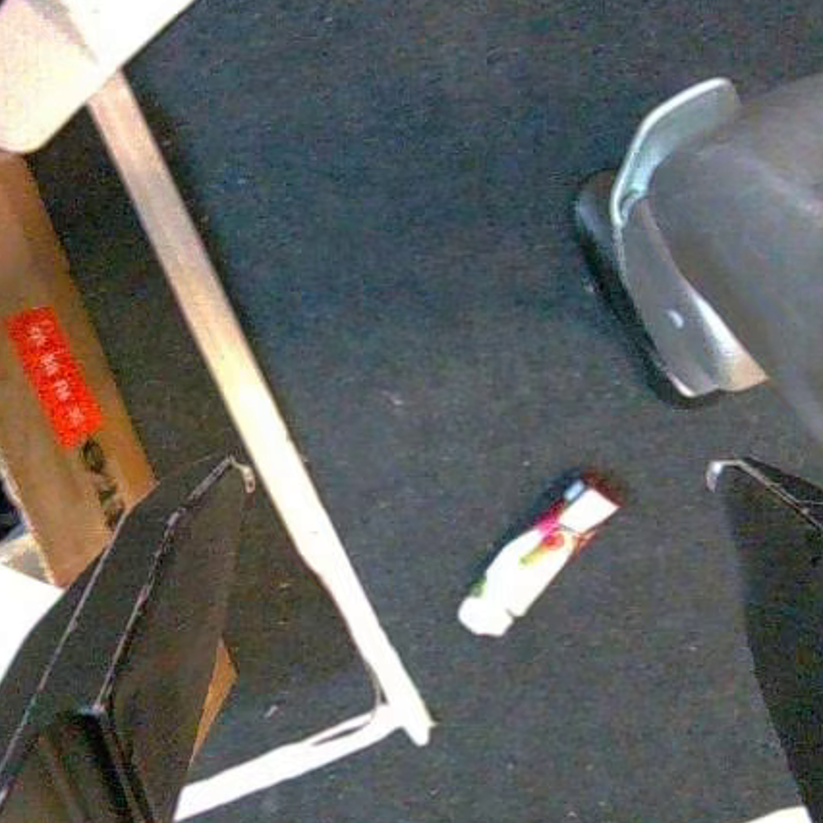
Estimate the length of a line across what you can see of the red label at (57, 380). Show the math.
Real span ≈ 9.1 cm
Edge pixels: (25, 313), (84, 437)
Span in pixels = sqrt((84 - 25)^2 + (437 - 313)^2) = 137 px
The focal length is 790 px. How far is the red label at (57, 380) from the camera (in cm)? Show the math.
Distance = focal length * real span / span in pixels = 790 * 9.1 / 137 = 52.5 cm
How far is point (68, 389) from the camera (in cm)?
53.9
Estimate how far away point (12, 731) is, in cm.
6.4
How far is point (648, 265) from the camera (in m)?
0.30
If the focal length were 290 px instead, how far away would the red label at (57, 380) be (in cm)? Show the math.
Distance = focal length * real span / span in pixels = 290 * 9.1 / 137 = 19.3 cm
